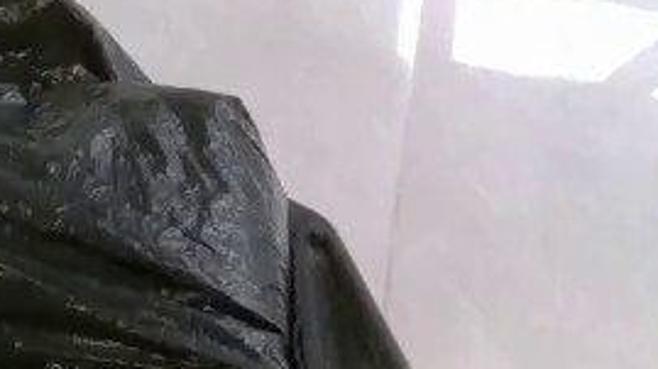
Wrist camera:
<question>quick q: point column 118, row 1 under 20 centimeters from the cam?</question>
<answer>No.</answer>
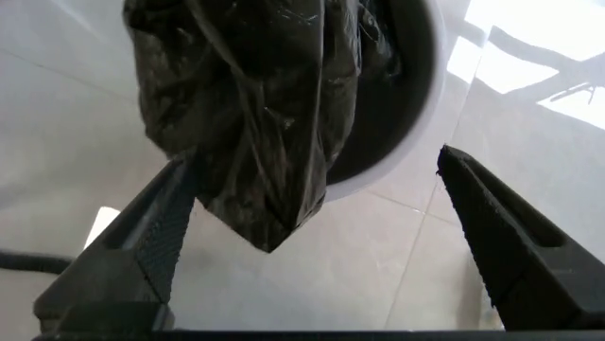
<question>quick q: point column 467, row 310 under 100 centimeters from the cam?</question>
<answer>Yes.</answer>
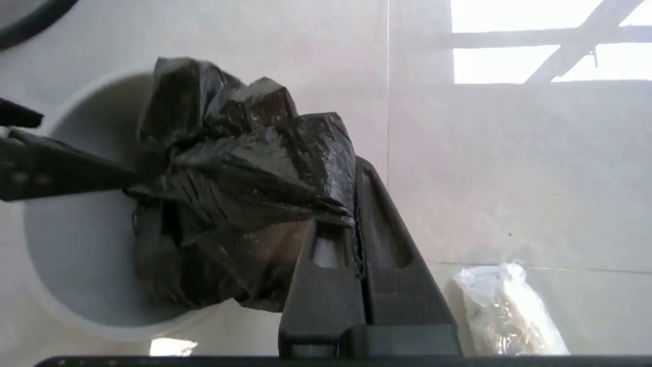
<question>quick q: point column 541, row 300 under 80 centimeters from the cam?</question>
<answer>Yes.</answer>
